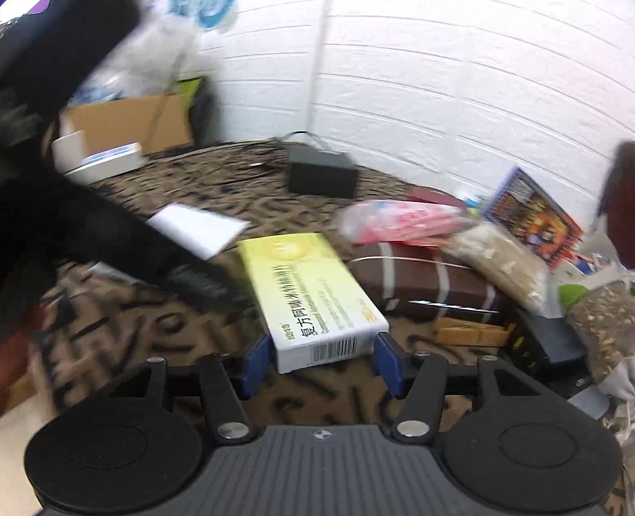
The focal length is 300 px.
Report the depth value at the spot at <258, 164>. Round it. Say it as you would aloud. forty-five centimetres
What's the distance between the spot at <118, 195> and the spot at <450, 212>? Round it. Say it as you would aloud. thirty-four centimetres
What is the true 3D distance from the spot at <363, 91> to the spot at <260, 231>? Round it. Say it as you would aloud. forty-one centimetres
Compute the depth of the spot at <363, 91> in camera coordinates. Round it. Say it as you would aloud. fifty-two centimetres
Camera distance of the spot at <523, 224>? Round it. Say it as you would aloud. twenty-one centimetres
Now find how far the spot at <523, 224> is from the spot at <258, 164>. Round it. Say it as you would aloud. thirty-seven centimetres
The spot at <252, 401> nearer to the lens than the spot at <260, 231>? yes
